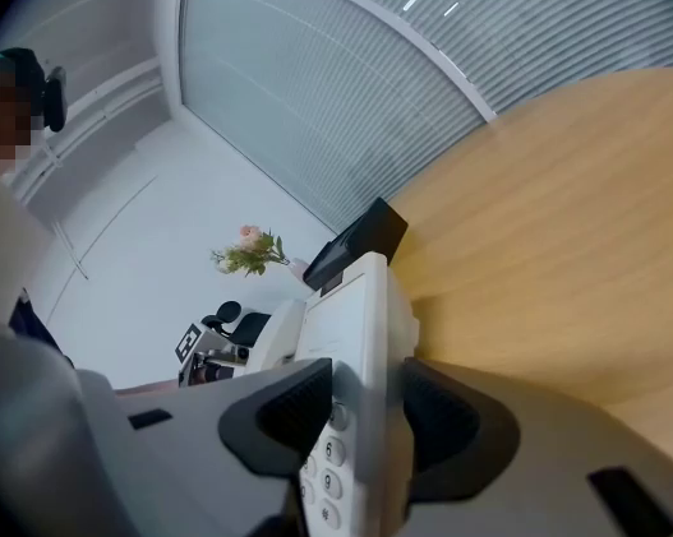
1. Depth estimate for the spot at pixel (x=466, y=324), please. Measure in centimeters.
I'd estimate 11.7 cm.
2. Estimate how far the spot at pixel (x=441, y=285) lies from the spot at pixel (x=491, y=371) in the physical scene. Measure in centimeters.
It comes to 9.9 cm.
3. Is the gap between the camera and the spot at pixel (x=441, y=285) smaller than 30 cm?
Yes.
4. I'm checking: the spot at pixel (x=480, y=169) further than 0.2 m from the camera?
Yes.
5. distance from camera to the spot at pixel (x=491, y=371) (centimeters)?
I'd say 8.1 cm.
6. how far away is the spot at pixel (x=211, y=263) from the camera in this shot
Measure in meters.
The spot at pixel (x=211, y=263) sits about 1.231 m away.
